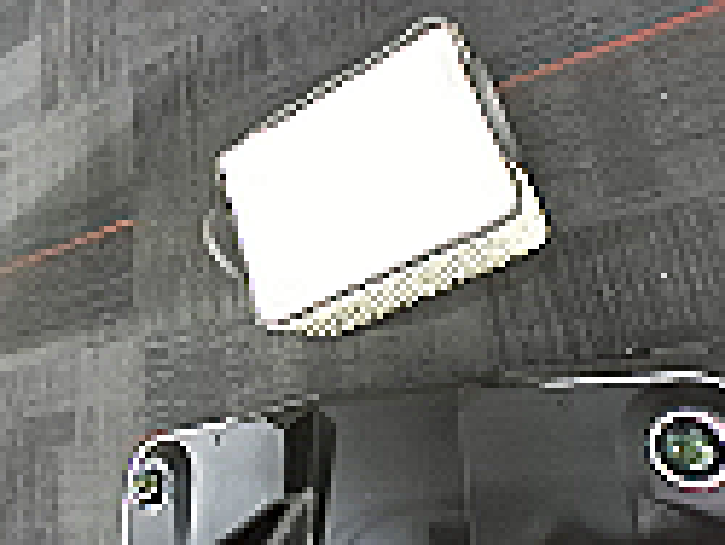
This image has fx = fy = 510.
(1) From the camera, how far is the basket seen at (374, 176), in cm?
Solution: Roughly 63.6 centimeters.
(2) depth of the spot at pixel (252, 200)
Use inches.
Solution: 28.6 inches.
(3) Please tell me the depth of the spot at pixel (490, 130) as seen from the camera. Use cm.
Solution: Around 56.9 centimeters.
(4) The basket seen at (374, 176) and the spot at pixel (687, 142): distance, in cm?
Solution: Somewhere around 40.4 centimeters.
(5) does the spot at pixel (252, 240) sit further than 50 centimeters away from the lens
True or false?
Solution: true
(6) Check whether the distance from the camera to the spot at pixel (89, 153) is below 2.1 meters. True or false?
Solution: true
